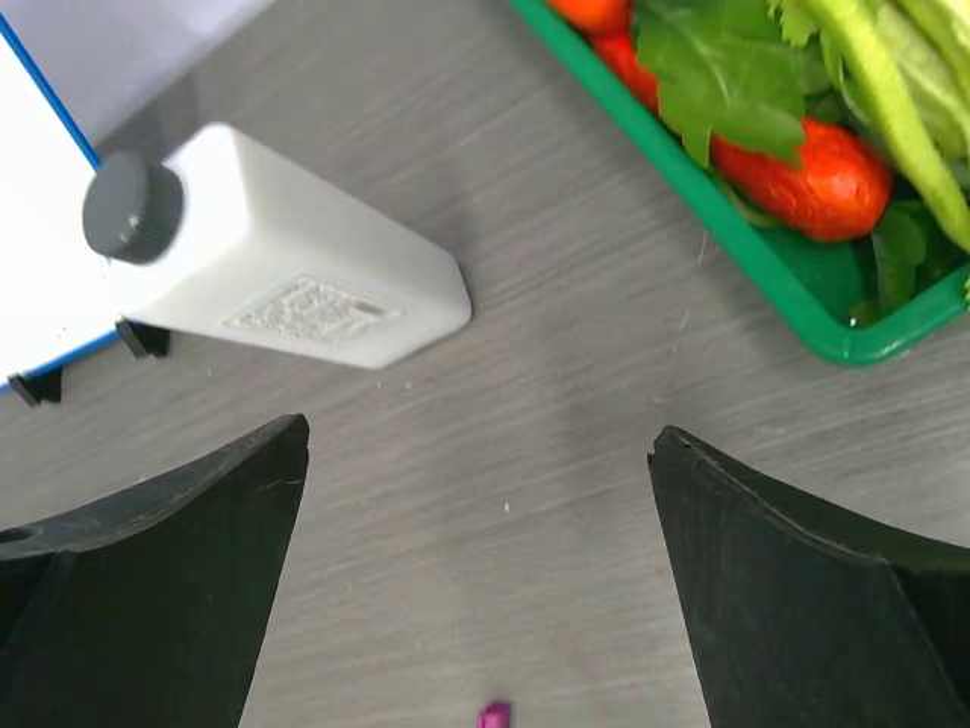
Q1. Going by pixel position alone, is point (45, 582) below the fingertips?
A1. Yes.

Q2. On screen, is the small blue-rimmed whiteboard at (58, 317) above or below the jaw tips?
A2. The small blue-rimmed whiteboard at (58, 317) appears above the jaw tips in the picture.

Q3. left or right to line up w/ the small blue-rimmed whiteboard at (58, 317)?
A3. Left, that's it.

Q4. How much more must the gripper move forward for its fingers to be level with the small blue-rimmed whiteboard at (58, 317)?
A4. 23.0 cm more.

